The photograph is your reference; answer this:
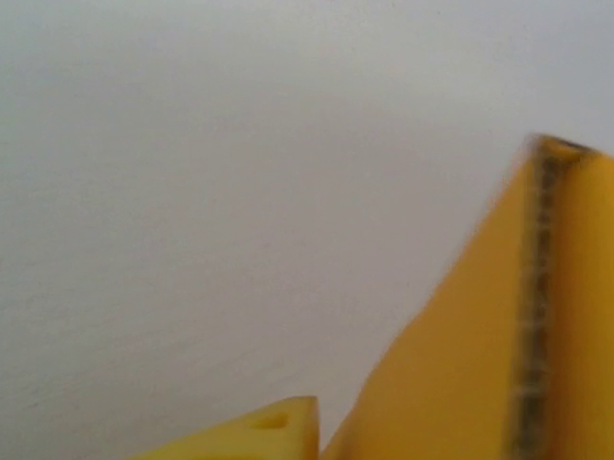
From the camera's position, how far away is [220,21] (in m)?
0.142

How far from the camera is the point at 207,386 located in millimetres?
111

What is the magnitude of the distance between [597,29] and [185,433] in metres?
0.369

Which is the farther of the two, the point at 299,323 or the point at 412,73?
the point at 412,73

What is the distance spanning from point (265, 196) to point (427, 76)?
0.097 meters

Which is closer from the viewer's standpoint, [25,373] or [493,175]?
[25,373]

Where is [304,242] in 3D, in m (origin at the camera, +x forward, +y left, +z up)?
(0.138, 0.000, -0.003)

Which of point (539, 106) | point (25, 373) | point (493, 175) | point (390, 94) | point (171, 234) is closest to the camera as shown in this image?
point (25, 373)

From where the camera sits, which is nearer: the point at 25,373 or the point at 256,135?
the point at 25,373

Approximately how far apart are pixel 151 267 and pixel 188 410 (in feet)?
0.097

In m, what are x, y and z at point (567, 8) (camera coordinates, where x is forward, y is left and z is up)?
(0.320, -0.162, 0.138)

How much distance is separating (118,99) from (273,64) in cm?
4.9

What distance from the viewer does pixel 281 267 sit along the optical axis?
0.131 metres

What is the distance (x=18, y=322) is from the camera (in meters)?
0.094

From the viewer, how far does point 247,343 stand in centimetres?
12.0

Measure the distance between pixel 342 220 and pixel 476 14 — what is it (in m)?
0.148

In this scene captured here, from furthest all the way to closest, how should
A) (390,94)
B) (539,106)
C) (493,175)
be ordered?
(539,106)
(493,175)
(390,94)

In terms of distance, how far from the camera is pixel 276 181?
0.452 feet

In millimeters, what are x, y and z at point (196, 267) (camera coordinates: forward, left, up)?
(117, 24, -8)

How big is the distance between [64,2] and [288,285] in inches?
3.15

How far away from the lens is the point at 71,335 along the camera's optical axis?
0.098m

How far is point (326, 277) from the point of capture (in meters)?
0.139

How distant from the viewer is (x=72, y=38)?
0.115m
